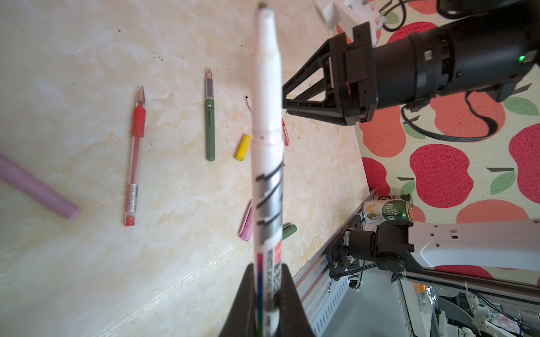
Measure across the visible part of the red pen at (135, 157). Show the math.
Real span: about 13.7 cm
Opposite edges: (129, 225), (142, 86)
Apparent span = sqrt((142 - 129)^2 + (225 - 86)^2) = 140 px
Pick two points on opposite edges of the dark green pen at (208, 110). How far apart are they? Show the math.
Real span: about 12.9 cm
Opposite edges: (208, 68), (210, 161)
Apparent span = sqrt((210 - 208)^2 + (161 - 68)^2) = 93 px
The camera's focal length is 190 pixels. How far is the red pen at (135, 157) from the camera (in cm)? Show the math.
Depth = focal length * real span / apparent span = 190 * 13.7 / 140 = 18.6 cm
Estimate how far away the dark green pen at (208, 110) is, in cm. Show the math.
Depth = focal length * real span / apparent span = 190 * 12.9 / 93 = 26.4 cm
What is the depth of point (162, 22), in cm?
24.1
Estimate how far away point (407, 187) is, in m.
0.631
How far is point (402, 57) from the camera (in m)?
0.166
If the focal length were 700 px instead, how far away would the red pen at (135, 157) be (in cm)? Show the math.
Depth = focal length * real span / apparent span = 700 * 13.7 / 140 = 68.5 cm
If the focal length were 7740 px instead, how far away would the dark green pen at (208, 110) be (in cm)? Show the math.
Depth = focal length * real span / apparent span = 7740 * 12.9 / 93 = 1073.6 cm
